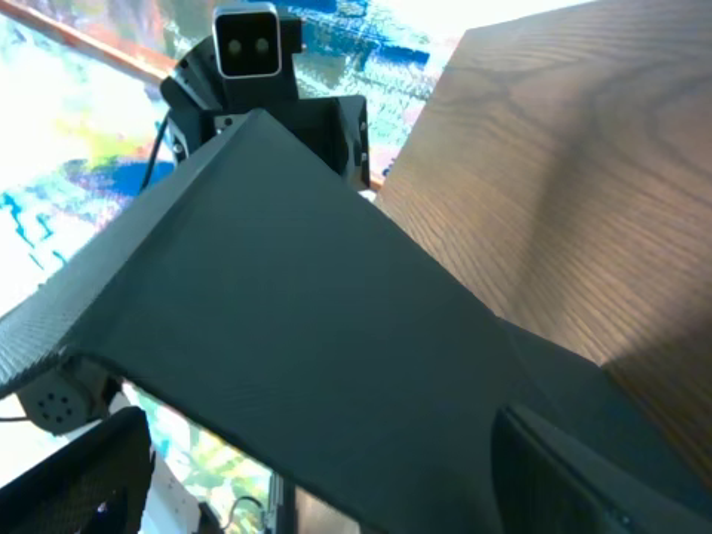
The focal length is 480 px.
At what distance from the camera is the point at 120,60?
1.074m

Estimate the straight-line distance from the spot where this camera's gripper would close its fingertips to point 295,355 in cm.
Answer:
1.8

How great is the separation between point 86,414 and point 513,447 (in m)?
0.471

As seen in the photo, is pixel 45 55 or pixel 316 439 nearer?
pixel 316 439

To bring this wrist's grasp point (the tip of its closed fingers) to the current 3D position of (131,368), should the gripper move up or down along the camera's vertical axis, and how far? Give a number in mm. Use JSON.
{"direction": "up", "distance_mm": 19}

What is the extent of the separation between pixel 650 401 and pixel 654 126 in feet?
0.658

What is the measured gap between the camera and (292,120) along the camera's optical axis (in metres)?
0.330

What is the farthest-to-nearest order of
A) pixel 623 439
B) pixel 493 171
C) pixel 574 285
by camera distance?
pixel 493 171 > pixel 574 285 > pixel 623 439

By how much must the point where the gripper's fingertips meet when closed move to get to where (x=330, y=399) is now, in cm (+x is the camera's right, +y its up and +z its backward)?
(0.3, 0.7, -0.5)

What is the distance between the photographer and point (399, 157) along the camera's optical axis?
0.955m

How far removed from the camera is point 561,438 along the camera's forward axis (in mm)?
80

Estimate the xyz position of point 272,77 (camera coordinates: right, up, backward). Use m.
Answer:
(-0.058, 0.131, -0.327)

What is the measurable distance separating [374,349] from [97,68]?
4.041ft

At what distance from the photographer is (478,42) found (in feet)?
2.655

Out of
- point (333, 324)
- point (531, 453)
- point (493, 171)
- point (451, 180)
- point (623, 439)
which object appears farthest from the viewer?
point (451, 180)

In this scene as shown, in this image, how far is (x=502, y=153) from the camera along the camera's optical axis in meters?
0.563

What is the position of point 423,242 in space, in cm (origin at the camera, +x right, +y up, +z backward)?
(9.0, 3.3, -66.7)

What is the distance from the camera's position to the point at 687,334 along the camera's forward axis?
0.275m

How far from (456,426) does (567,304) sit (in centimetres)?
27.1

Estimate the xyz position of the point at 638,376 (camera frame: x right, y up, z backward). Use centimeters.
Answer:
(16.1, -6.3, -29.1)

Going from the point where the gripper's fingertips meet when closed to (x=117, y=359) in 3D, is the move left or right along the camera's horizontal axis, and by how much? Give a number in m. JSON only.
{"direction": "left", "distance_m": 0.027}

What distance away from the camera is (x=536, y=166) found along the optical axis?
1.591 feet

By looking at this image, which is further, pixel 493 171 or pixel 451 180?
pixel 451 180

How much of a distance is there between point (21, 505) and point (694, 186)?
0.363 m

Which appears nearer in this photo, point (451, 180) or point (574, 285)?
point (574, 285)

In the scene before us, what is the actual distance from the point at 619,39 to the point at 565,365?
0.335m

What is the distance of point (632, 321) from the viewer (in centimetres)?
30.9
